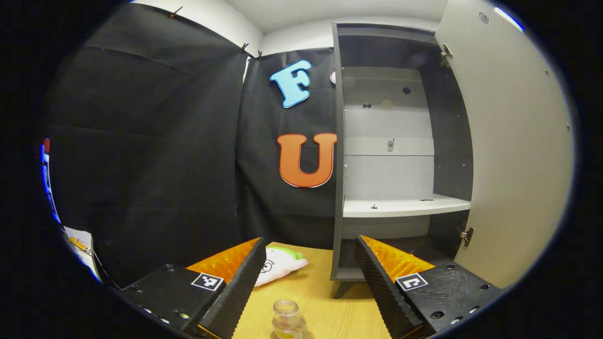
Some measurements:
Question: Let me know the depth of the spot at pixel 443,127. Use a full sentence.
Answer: Relative to the camera, the spot at pixel 443,127 sits at a depth of 16.7 inches.

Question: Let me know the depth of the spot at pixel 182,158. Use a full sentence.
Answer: Relative to the camera, the spot at pixel 182,158 sits at a depth of 27.6 inches.

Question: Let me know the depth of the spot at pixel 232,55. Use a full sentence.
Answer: Relative to the camera, the spot at pixel 232,55 sits at a depth of 32.6 inches.

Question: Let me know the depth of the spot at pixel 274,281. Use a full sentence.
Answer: Relative to the camera, the spot at pixel 274,281 sits at a depth of 19.6 inches.

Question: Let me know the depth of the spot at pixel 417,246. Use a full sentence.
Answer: Relative to the camera, the spot at pixel 417,246 sits at a depth of 17.9 inches.

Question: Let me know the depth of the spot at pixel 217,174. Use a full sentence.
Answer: Relative to the camera, the spot at pixel 217,174 sits at a depth of 33.6 inches.

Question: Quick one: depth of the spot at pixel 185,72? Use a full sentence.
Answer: The distance from the camera to the spot at pixel 185,72 comes out to 24.0 inches.

